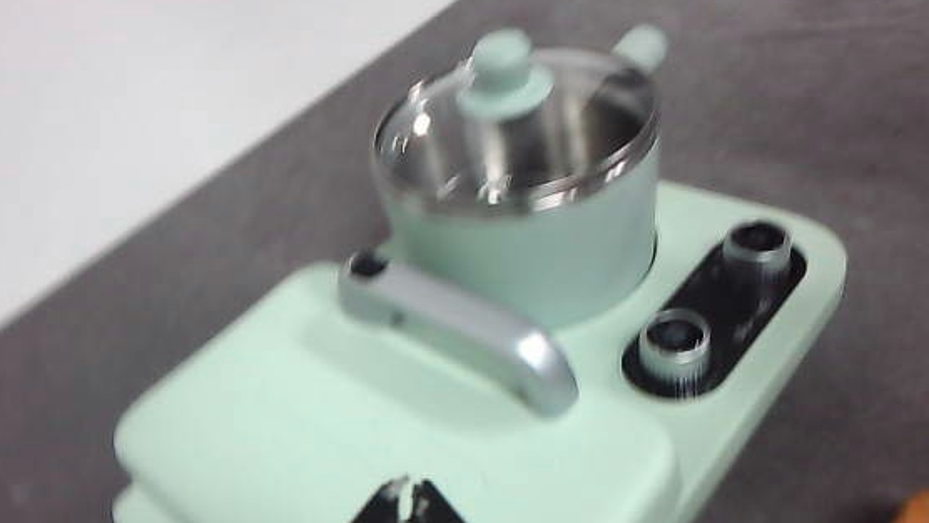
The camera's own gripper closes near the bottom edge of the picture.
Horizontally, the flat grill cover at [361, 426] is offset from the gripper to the left.
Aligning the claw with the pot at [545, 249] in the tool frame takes 0.068 m to the right and 0.027 m down.
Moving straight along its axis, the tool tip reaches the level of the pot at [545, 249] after 0.264 m.
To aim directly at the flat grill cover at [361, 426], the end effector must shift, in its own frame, down.
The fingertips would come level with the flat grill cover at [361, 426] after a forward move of 0.219 m.
